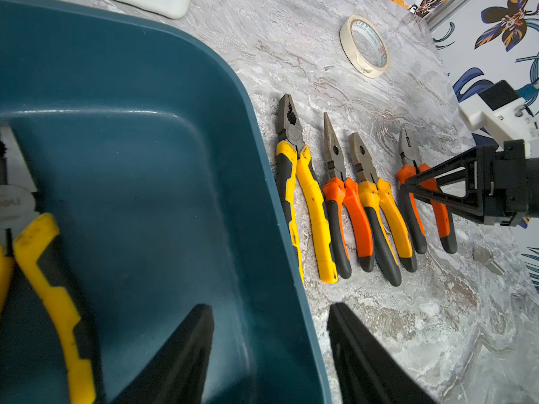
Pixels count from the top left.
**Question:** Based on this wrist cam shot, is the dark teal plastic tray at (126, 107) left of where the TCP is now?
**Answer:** Yes

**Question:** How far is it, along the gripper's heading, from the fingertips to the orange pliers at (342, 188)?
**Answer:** Approx. 13.9cm

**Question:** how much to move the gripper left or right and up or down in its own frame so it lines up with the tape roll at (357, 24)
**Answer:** Right 13.8cm and up 14.8cm

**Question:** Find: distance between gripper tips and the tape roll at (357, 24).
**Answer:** Approx. 42.3cm

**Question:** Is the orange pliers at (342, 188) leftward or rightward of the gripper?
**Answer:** Right

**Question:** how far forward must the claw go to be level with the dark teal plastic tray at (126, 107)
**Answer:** Approx. 10.5cm

